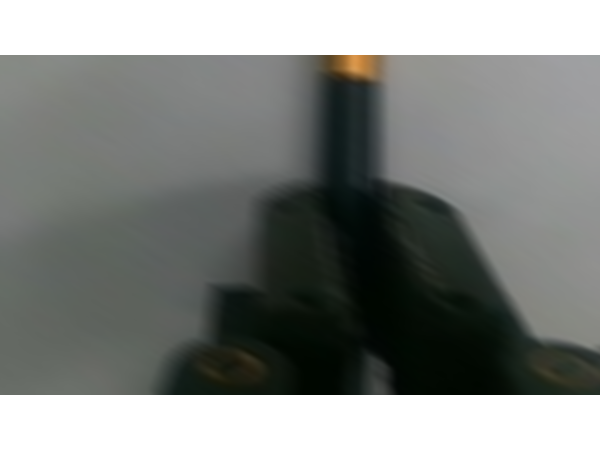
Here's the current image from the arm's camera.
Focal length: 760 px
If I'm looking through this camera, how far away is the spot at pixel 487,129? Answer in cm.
11 centimeters
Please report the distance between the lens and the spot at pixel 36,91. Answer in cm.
11 centimeters
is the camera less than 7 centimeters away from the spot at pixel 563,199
no
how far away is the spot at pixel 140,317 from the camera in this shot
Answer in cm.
11 centimeters
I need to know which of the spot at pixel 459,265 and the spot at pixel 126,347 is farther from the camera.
the spot at pixel 126,347
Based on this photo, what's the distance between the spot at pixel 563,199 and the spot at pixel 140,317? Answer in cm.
7 centimeters
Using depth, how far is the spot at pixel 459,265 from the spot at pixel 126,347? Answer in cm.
6 centimeters
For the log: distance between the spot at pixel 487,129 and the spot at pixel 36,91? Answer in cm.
7 centimeters
